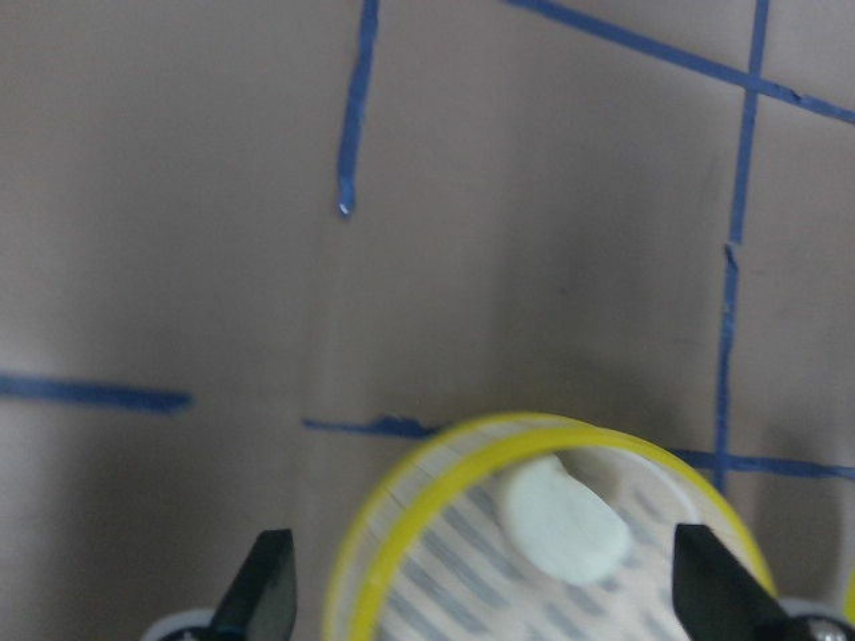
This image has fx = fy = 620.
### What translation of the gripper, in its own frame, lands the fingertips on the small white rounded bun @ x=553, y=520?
right: 0.038 m, down: 0.035 m, forward: 0.094 m

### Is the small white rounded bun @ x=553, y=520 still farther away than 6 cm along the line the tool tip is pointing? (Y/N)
Y

